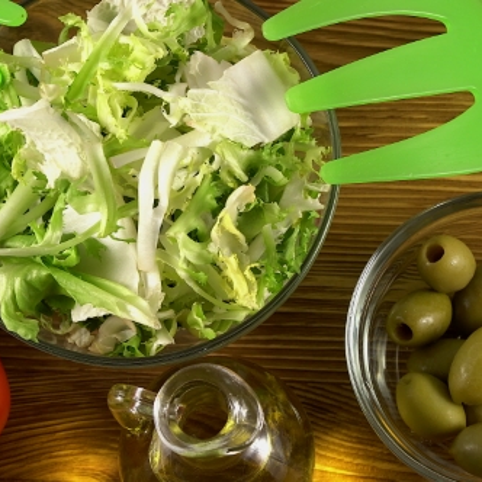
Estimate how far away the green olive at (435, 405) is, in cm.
26.1
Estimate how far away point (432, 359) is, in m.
0.27
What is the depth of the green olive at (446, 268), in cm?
26.5
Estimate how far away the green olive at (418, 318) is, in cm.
26.7
